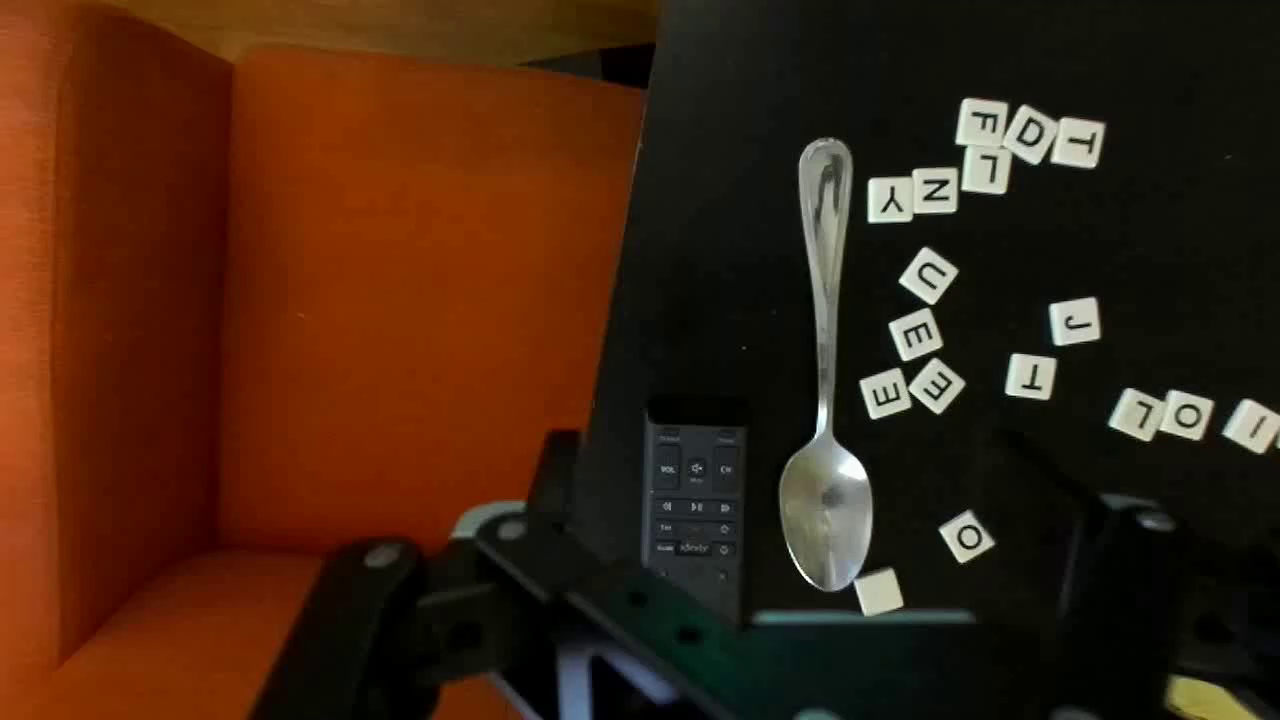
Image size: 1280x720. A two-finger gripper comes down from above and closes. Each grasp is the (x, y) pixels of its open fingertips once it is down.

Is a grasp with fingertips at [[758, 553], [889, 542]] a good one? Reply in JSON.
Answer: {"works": true}

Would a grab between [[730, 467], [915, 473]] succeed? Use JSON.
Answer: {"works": false, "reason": "blocked"}

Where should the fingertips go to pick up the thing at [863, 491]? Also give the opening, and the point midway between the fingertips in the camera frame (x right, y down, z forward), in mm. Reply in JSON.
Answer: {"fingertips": [[766, 522], [878, 515]], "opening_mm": 50, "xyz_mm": [80, 70, 330]}

